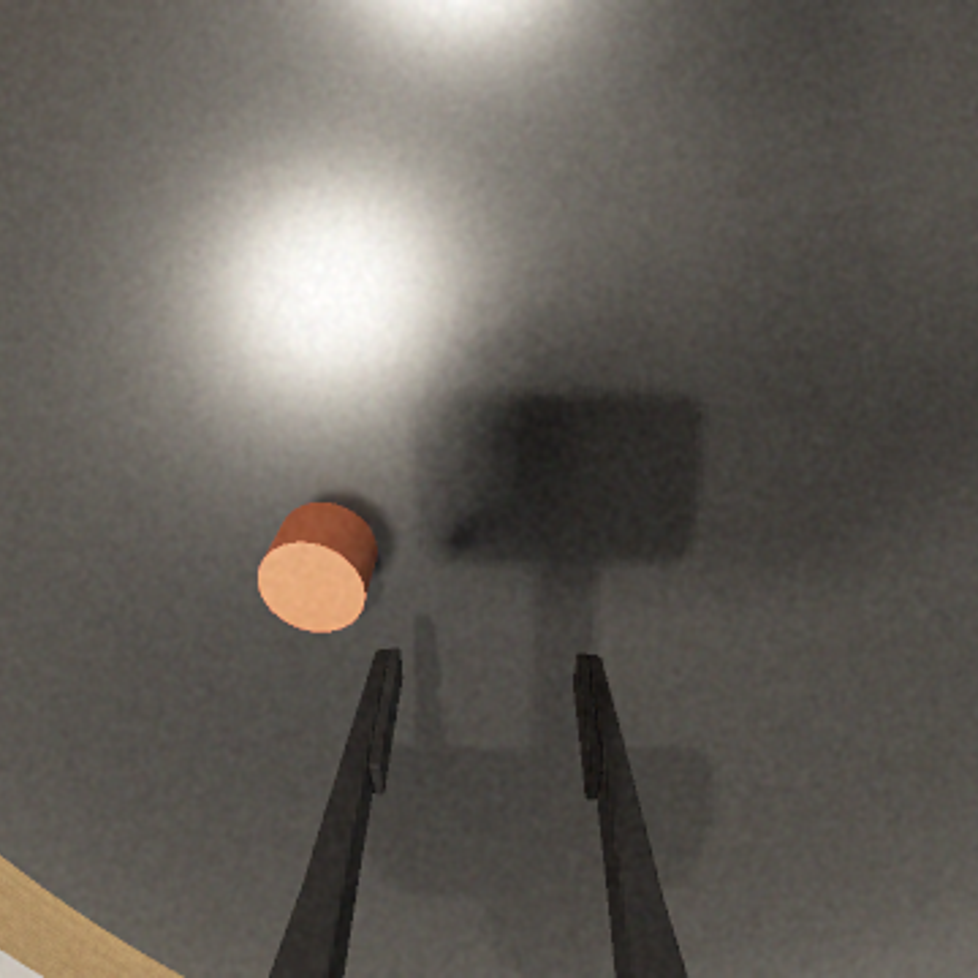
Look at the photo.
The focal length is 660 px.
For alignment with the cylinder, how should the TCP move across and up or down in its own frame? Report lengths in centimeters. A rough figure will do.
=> left by 4, then up by 1
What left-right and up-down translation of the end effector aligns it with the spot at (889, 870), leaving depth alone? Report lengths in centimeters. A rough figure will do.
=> right by 23, then down by 23
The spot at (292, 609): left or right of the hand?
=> left
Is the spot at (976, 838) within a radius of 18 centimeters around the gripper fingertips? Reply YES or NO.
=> NO.
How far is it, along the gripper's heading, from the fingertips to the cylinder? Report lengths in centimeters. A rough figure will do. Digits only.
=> 2
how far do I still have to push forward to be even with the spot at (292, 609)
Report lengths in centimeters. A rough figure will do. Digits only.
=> 2
